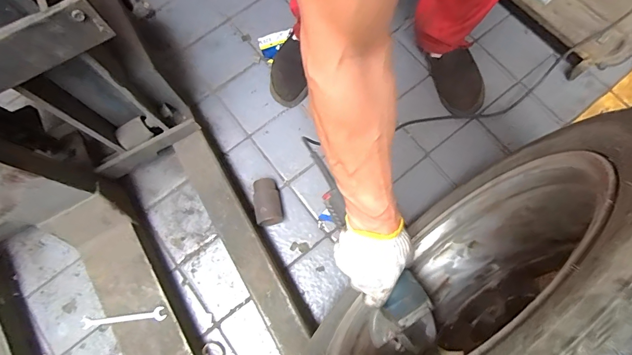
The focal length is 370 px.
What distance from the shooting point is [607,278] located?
228mm

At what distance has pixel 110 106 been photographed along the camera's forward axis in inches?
28.15

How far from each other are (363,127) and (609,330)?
231mm

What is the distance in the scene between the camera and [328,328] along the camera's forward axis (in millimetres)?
623

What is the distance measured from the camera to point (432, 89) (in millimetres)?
893

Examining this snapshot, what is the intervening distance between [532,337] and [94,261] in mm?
801

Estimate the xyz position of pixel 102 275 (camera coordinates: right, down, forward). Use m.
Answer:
(-0.448, 0.206, 0.767)

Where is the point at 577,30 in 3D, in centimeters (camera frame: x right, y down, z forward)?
(61.3, -34.4, 85.8)

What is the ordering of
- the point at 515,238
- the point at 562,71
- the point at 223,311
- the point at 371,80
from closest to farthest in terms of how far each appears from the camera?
1. the point at 371,80
2. the point at 515,238
3. the point at 223,311
4. the point at 562,71

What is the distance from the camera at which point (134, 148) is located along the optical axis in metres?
0.75

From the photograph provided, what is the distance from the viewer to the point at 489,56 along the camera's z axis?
94.9 cm

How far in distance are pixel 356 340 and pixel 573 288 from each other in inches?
15.67

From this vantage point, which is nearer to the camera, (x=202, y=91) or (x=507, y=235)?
(x=507, y=235)

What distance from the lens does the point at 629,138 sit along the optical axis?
0.36 m

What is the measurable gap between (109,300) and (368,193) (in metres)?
0.62

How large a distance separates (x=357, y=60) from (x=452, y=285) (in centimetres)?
51.4

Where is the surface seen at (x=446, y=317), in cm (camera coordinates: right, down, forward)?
(23.5, 25.2, 65.9)

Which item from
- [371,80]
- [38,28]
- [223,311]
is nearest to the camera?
[371,80]

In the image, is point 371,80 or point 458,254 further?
point 458,254

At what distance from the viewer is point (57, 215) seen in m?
0.68

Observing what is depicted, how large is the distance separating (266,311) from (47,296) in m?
0.51

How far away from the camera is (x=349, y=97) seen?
32.4 centimetres

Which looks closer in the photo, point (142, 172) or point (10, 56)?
point (10, 56)
